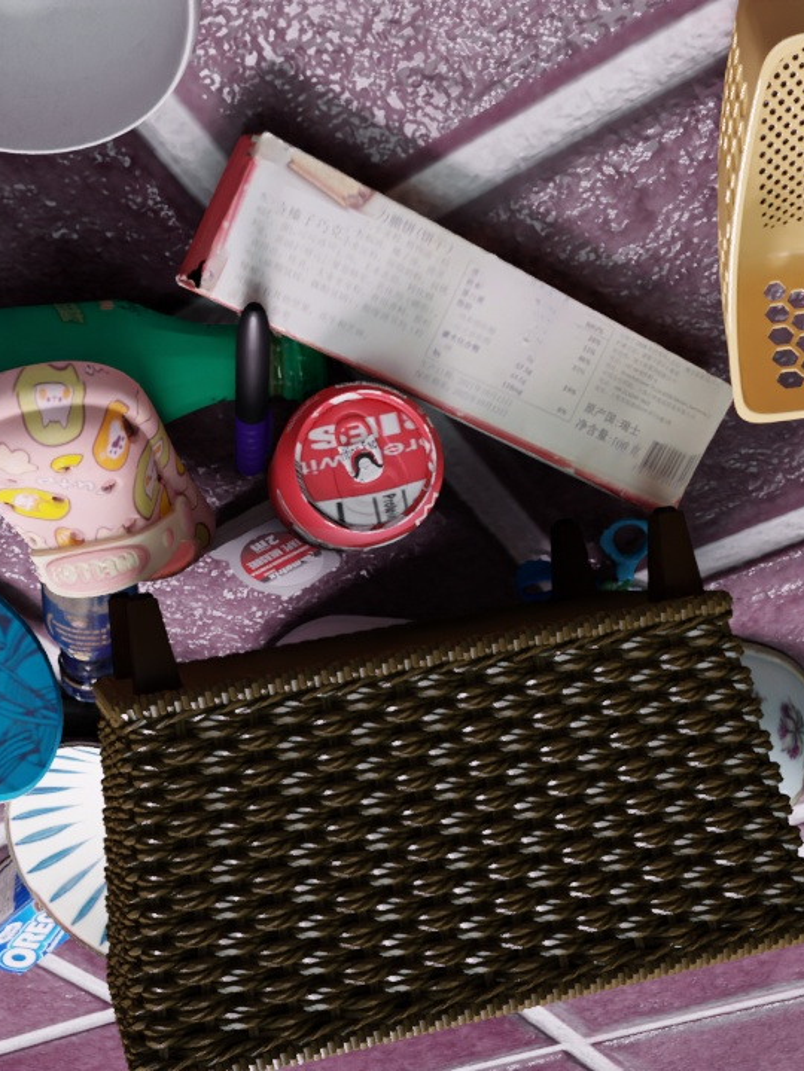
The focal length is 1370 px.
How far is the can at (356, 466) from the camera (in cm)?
65.8
